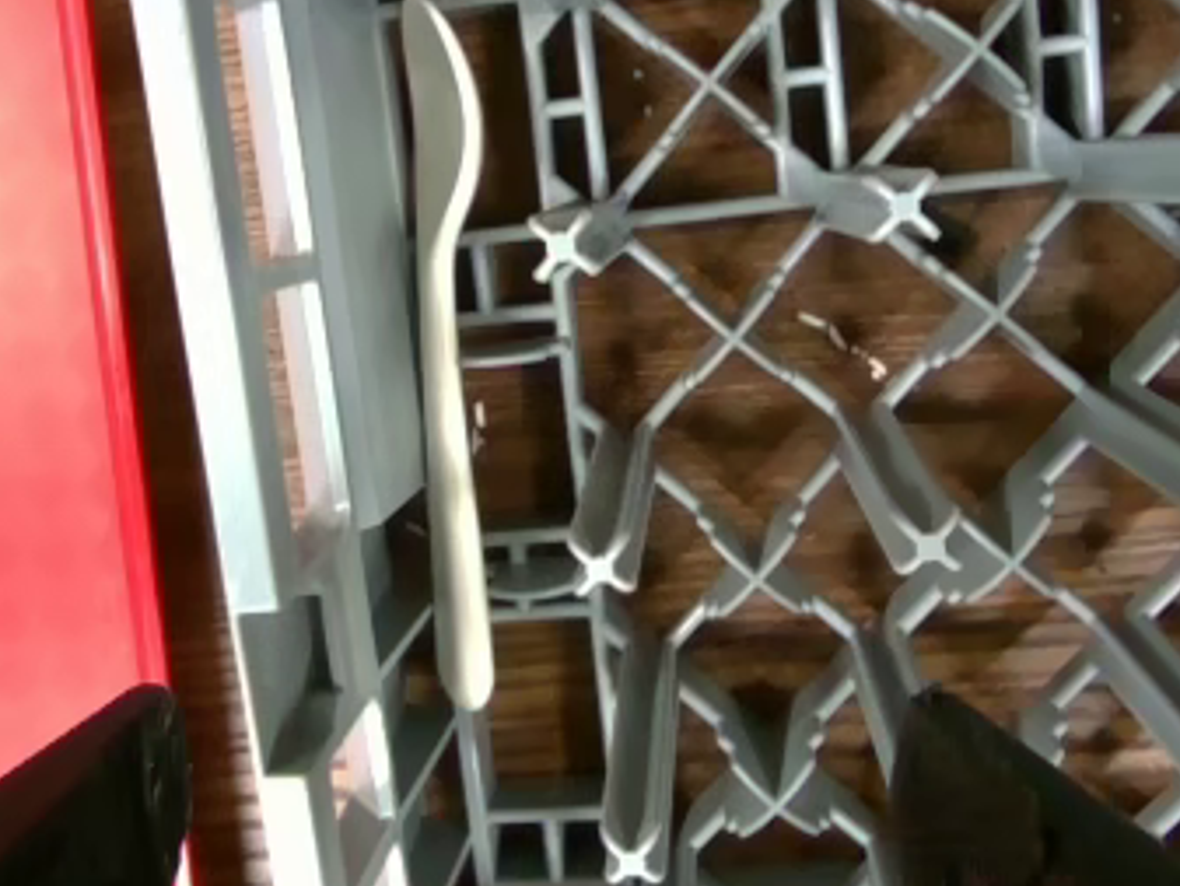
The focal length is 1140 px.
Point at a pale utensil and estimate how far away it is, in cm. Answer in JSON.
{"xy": [446, 330], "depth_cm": 25.5}
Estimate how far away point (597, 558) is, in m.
0.187
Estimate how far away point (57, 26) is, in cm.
28.1
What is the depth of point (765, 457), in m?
0.273
